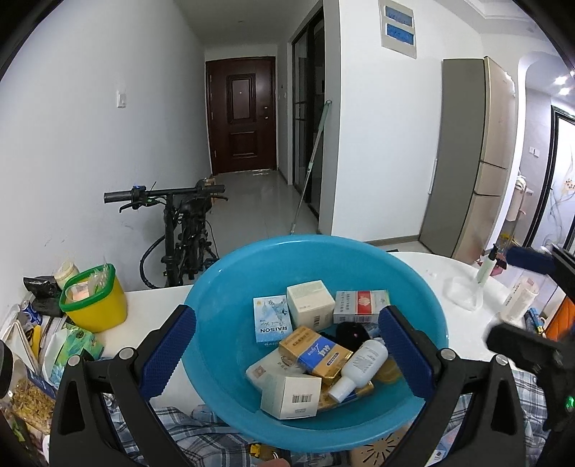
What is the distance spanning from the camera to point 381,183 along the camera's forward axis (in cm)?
152.0

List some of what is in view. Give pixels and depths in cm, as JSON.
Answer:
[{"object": "blue basin", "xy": [230, 287], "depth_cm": 33.5}, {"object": "white bottle", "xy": [359, 363], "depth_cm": 22.2}]

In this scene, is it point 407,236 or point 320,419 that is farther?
point 407,236

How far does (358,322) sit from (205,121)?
3.924 meters

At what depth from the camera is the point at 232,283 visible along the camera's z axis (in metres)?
0.338

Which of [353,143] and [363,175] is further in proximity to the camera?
[363,175]

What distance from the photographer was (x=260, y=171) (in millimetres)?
4016

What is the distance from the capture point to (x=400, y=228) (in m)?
1.782

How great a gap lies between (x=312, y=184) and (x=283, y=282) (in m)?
2.270

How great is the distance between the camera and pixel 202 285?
0.293 meters

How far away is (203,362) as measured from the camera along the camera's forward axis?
0.198 meters

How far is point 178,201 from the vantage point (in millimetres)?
764

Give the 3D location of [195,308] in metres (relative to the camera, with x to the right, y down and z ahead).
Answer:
(-0.118, 0.085, 0.258)

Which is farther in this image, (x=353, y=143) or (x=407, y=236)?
(x=407, y=236)

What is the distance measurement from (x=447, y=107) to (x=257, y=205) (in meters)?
2.317

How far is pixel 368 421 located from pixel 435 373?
0.140m

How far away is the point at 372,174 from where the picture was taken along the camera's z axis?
1473mm

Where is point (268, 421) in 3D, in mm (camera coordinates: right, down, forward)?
(-15, 154, 144)
